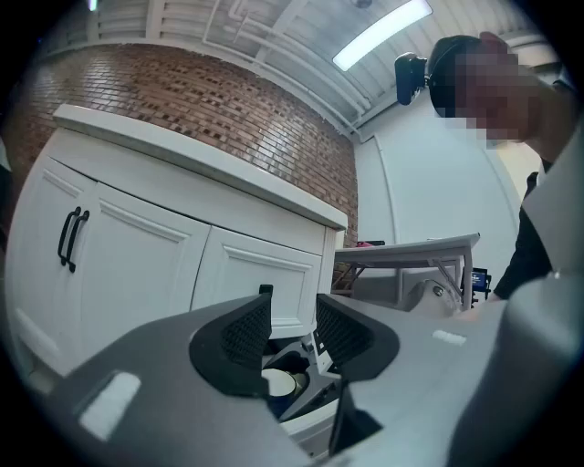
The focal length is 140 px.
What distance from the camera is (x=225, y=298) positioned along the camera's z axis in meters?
0.244
